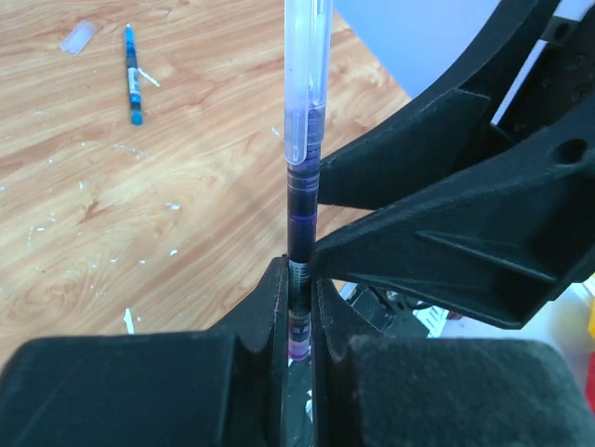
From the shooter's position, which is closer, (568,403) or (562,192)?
(568,403)

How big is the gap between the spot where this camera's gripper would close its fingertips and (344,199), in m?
0.04

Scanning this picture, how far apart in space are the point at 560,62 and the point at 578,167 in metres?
0.06

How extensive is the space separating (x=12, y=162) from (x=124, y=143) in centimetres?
8.3

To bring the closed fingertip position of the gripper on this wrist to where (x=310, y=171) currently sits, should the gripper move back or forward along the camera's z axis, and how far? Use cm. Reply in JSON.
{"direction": "back", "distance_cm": 4.5}

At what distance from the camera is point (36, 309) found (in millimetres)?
246

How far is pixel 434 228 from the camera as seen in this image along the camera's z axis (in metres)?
0.11

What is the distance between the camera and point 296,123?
94 millimetres

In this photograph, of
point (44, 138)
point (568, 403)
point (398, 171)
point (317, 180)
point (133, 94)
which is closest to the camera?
point (568, 403)

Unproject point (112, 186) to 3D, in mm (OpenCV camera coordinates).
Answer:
(-161, -34, 304)

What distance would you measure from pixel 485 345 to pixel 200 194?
0.33 metres

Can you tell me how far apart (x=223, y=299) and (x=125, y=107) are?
0.20m

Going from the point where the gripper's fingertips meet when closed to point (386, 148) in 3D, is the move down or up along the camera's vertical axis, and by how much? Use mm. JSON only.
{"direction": "up", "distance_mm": 51}

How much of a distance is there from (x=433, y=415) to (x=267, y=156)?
38.8 centimetres

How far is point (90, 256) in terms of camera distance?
27.6 cm

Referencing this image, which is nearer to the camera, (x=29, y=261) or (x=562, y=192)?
(x=562, y=192)

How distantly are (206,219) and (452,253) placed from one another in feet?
0.84

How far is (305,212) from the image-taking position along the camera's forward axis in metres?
0.11

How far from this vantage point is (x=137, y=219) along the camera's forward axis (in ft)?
1.00

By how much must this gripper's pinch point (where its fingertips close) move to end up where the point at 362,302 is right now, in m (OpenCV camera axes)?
(0.064, 0.062, 0.241)

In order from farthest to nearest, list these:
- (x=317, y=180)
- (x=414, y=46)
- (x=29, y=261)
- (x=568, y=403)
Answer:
(x=414, y=46) > (x=29, y=261) > (x=317, y=180) > (x=568, y=403)

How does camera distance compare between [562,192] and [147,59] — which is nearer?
[562,192]

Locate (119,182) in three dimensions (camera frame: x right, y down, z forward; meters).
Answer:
(-0.157, -0.037, 0.309)

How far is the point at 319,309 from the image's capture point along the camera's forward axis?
0.10 m

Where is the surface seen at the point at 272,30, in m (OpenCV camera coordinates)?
(-0.042, -0.270, 0.495)

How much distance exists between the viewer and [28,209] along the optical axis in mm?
267

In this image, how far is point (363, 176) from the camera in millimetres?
158
